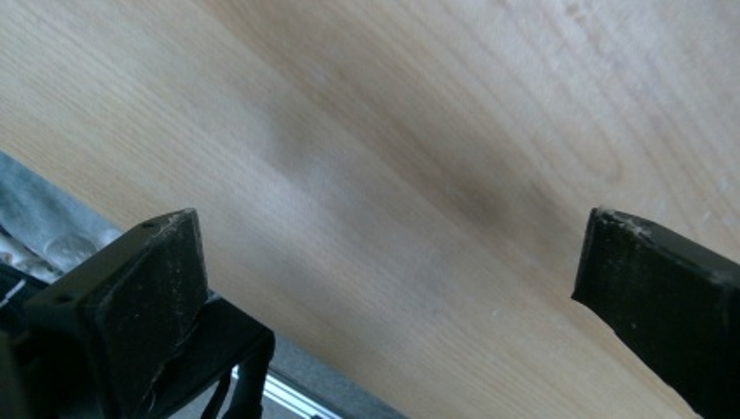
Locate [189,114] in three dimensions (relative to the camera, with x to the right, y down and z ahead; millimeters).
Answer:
(-54, -29, 114)

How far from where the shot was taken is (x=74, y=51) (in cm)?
10.9

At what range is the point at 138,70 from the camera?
0.110m

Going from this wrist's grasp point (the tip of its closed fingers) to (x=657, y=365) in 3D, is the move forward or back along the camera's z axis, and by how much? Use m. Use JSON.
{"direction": "back", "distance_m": 0.041}

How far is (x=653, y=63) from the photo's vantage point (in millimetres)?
99

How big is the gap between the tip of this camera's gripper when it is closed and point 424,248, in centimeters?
1.9

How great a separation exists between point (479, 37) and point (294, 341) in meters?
0.122

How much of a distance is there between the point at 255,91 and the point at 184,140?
0.029 metres

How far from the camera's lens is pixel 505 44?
99 mm

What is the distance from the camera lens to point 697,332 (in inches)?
2.44

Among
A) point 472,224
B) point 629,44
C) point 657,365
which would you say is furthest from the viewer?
point 472,224

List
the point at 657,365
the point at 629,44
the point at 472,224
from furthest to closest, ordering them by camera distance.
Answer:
the point at 472,224
the point at 629,44
the point at 657,365

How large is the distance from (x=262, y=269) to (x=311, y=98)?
0.207 feet

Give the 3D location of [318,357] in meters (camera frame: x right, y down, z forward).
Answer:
(-0.020, 0.058, 0.150)

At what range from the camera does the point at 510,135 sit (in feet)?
0.359

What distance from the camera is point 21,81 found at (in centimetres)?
11.5

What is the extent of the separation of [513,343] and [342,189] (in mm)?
85

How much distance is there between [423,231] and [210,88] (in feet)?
0.256

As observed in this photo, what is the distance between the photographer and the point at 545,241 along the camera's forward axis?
0.123 m

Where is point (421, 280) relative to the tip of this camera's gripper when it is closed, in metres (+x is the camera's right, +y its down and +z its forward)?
(0.009, 0.018, 0.020)

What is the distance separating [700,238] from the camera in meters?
0.119

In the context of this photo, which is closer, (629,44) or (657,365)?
(657,365)

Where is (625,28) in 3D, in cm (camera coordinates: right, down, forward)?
(6.5, -4.6, 9.6)

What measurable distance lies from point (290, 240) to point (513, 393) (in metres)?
0.107

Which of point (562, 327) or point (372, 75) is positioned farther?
point (562, 327)

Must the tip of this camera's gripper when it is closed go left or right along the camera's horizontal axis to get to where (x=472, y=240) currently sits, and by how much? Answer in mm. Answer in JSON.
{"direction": "right", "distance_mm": 25}

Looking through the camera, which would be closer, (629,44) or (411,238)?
(629,44)
